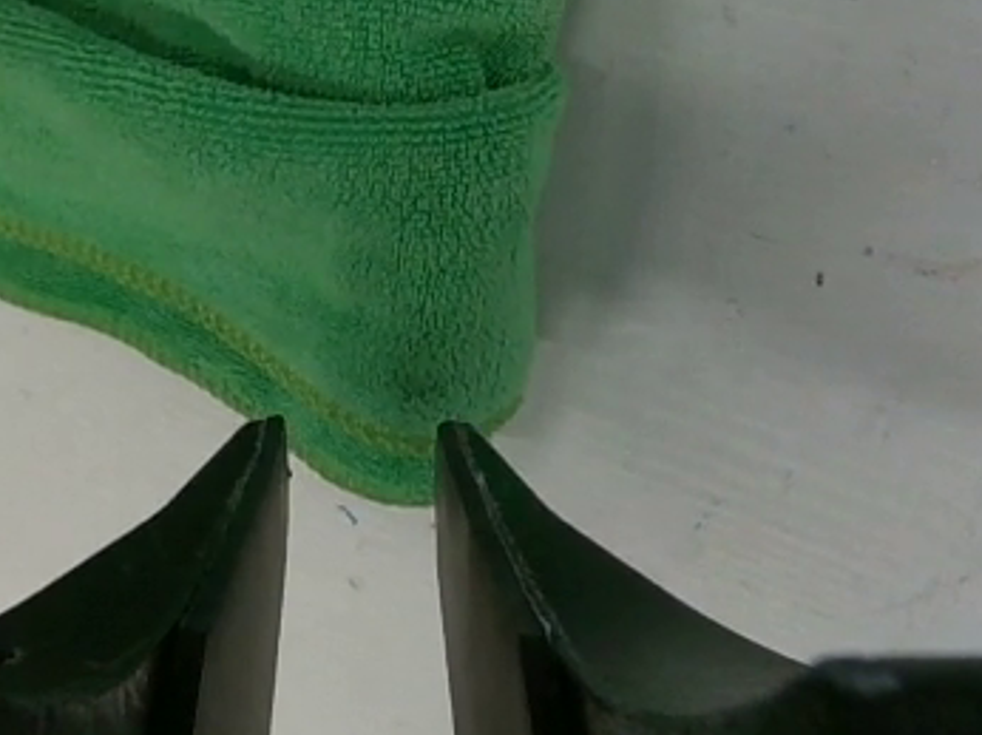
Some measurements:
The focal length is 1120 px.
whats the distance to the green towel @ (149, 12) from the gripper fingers 2.8 inches
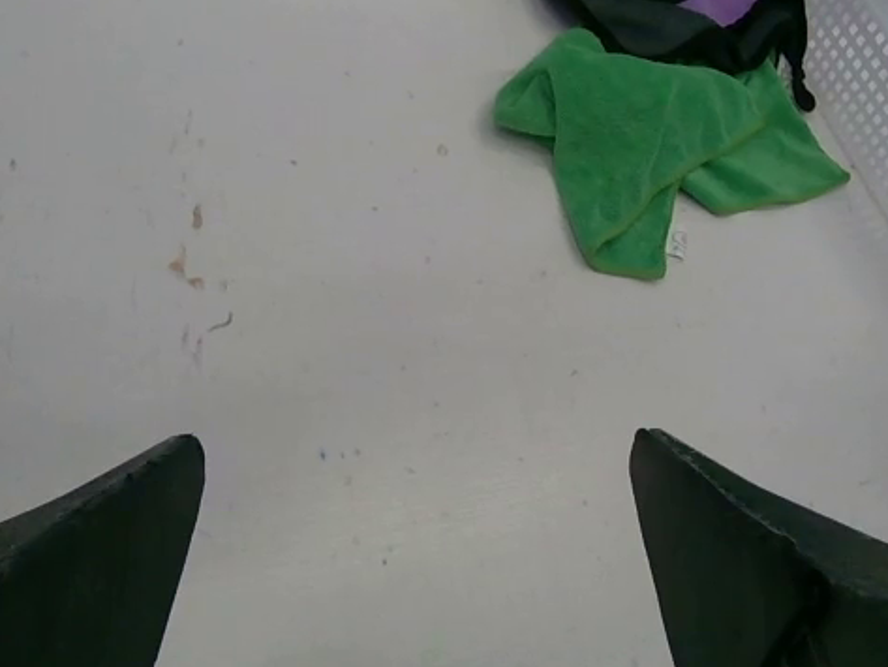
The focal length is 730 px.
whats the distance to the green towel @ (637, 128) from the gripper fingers 15.4 inches
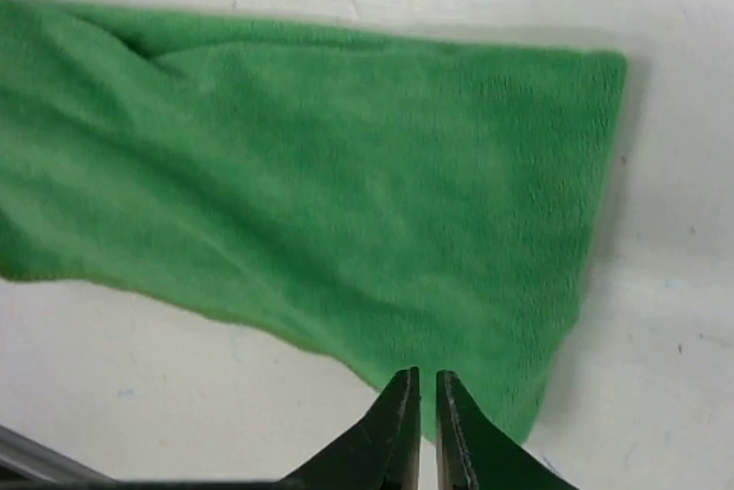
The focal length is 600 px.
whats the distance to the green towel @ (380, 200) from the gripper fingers 3.3 inches
